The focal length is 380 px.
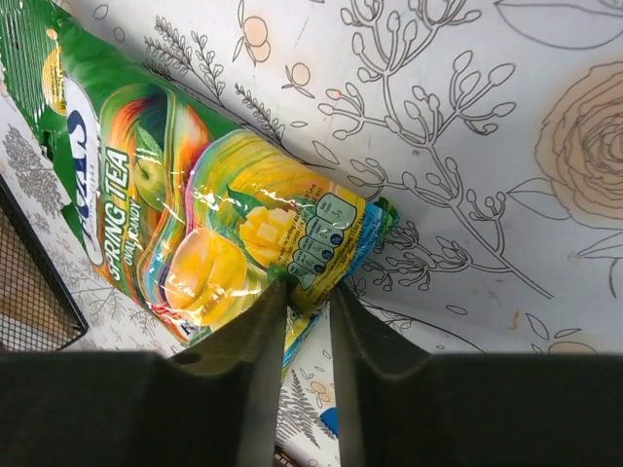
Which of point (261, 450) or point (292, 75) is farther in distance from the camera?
point (292, 75)

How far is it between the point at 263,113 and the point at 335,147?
0.098ft

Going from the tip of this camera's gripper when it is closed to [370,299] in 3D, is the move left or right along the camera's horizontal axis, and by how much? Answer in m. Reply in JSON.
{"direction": "right", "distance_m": 0.024}

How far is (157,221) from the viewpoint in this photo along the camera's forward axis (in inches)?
5.81

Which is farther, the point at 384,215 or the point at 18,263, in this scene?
the point at 18,263

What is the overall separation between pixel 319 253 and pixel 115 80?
0.094 metres

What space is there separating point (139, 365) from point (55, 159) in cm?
16.7

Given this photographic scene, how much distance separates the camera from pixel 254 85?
13.1 cm

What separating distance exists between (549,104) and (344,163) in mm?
59

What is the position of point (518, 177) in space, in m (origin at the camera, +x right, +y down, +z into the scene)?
(0.055, -0.016, 0.101)

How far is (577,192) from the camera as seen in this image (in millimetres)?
96

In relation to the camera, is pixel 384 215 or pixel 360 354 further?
pixel 384 215

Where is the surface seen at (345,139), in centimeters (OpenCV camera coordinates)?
(1.1, -3.1, 12.3)

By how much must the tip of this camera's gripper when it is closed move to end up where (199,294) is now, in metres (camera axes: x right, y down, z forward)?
(-0.044, 0.004, 0.005)

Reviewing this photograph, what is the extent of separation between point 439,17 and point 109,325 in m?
0.316

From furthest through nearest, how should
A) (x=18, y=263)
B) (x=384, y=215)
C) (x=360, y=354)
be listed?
(x=18, y=263) > (x=384, y=215) > (x=360, y=354)

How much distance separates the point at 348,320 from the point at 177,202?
7.8 cm

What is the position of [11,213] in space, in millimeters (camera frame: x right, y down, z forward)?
(-230, -19, 289)

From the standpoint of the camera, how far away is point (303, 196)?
11.9cm

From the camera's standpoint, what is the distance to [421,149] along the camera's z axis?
0.111m

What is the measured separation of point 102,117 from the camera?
0.136 metres

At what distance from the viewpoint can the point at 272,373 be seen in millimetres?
91

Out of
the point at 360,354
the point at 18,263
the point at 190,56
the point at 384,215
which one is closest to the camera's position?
the point at 360,354

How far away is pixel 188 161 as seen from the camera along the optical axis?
129 millimetres

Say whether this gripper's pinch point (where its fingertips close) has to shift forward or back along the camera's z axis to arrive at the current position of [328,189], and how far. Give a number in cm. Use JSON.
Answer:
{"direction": "back", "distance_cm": 3.0}

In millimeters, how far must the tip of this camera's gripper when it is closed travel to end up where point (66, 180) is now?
116

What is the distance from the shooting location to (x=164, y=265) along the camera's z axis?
155 mm
